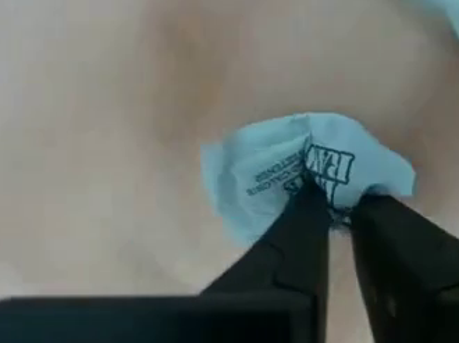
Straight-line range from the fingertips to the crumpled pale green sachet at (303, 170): 11 mm.
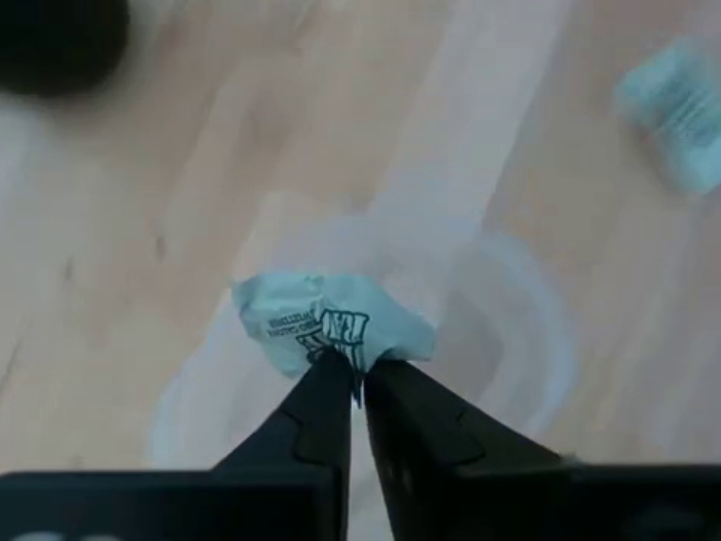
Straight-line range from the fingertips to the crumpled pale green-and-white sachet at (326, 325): 12 mm.
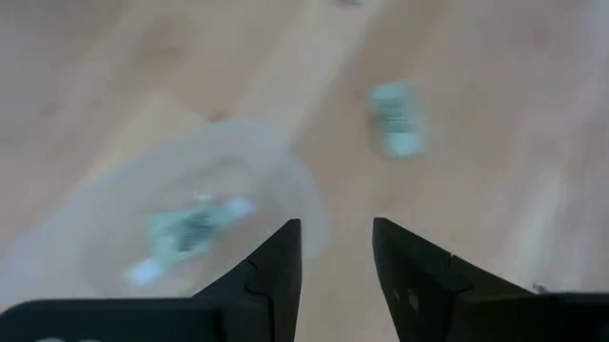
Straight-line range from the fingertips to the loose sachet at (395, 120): 164 mm.
